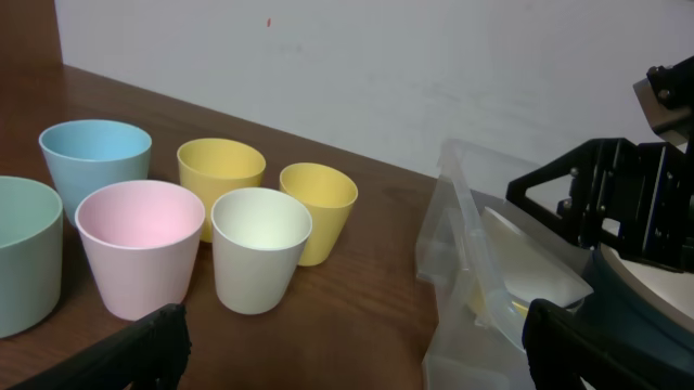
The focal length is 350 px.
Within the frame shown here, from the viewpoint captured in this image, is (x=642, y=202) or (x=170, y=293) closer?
(x=642, y=202)

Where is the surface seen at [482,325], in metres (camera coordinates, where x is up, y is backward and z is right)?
(-0.068, -0.184, 0.070)

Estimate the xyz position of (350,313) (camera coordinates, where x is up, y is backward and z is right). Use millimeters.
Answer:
(-108, -322, 1)

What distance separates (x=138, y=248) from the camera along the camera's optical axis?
0.209 m

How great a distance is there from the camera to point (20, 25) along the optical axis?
55.1 cm

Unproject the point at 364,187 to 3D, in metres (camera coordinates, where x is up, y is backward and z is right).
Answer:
(0.012, -0.537, 0.024)

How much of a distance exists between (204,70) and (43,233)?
1.541 feet

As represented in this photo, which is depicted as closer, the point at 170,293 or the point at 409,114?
the point at 170,293

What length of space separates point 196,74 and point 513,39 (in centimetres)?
51.6

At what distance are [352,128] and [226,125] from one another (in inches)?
8.53

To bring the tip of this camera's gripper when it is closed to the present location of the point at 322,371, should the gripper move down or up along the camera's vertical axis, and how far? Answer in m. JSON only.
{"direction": "down", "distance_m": 0.099}

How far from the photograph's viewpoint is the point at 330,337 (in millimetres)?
293

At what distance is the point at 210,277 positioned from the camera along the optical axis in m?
0.312

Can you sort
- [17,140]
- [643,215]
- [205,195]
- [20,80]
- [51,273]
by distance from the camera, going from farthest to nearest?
[20,80], [17,140], [205,195], [51,273], [643,215]

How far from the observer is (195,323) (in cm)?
27.1

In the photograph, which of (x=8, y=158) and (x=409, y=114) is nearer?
(x=8, y=158)

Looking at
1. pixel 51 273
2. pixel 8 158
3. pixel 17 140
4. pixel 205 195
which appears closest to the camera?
pixel 51 273

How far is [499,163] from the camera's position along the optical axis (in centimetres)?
39.3

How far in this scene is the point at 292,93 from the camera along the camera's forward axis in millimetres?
602

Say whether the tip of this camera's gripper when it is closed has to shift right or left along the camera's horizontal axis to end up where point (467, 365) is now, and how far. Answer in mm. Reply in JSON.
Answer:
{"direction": "right", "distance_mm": 78}

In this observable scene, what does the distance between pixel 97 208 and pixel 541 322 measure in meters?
0.270

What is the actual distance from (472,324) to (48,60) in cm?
78.1

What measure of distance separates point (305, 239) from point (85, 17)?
0.630 m

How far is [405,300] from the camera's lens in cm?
35.4

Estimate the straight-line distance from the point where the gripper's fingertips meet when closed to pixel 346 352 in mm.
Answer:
211

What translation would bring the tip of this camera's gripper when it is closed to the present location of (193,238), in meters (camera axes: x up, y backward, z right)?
(0.005, -0.142, -0.104)

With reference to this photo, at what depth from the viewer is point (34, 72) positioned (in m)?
0.572
